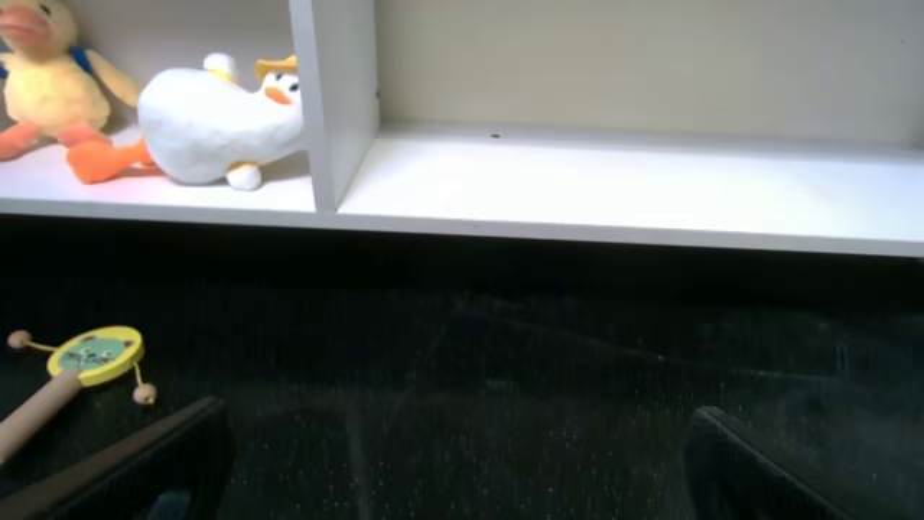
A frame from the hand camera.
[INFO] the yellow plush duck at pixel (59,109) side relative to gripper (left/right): Left
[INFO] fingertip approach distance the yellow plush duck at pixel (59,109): 0.297 meters
